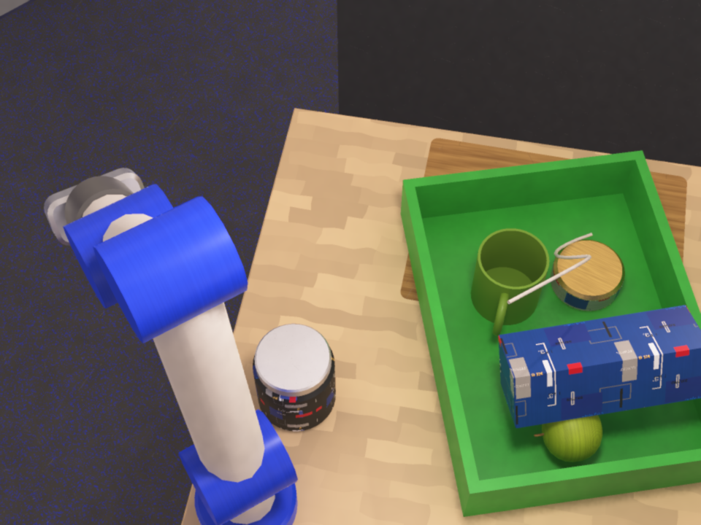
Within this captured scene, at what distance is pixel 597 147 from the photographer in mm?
1981

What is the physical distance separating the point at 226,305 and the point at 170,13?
0.864 m

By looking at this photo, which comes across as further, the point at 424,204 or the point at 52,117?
the point at 52,117

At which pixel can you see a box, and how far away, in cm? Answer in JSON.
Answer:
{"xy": [601, 366], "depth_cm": 112.5}

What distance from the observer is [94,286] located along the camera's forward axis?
97.6 centimetres

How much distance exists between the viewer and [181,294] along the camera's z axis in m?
0.809

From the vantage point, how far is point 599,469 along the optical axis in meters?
1.134

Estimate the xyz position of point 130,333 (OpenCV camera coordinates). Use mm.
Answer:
(-460, 149, 2282)

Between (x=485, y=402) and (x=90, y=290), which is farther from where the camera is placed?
(x=90, y=290)

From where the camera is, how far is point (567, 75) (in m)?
1.836

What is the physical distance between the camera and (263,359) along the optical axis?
1.167 metres

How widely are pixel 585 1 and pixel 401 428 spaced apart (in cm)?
80.4

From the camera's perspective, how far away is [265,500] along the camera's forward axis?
112.0 centimetres

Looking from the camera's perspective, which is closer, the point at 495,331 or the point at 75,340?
the point at 495,331

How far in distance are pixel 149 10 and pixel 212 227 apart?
2.076 meters

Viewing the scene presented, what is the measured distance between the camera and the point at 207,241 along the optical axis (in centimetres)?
81.3

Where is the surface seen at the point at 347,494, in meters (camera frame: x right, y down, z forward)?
(-0.004, 0.255, 1.199)

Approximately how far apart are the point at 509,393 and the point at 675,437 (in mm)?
214
